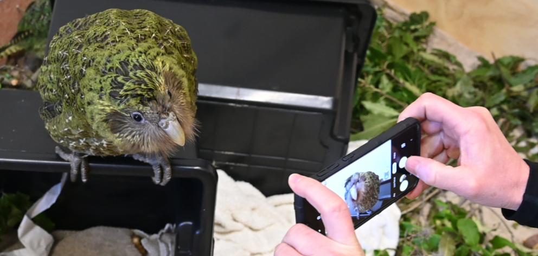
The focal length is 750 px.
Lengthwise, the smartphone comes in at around 14.5 cm.
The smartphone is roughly 6.4 cm across.
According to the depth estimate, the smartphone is 74.3 cm from the camera.
